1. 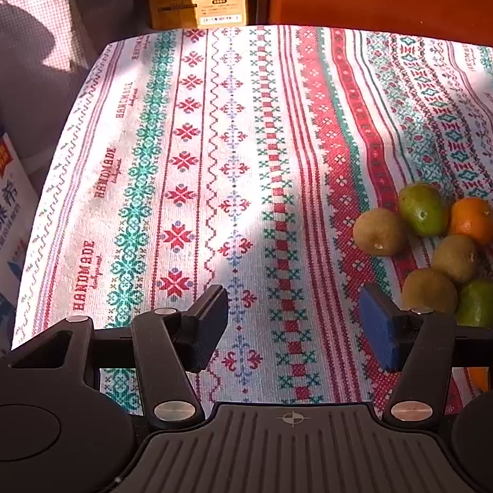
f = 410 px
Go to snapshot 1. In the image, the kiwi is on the right.
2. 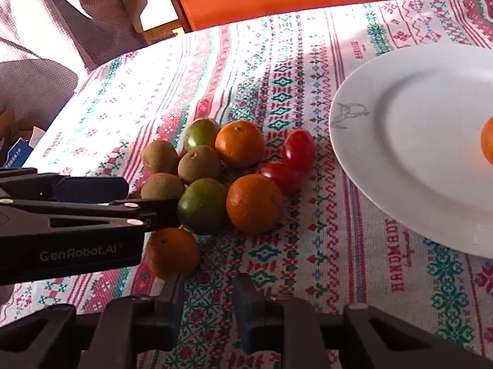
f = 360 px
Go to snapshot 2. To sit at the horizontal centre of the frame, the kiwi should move right.
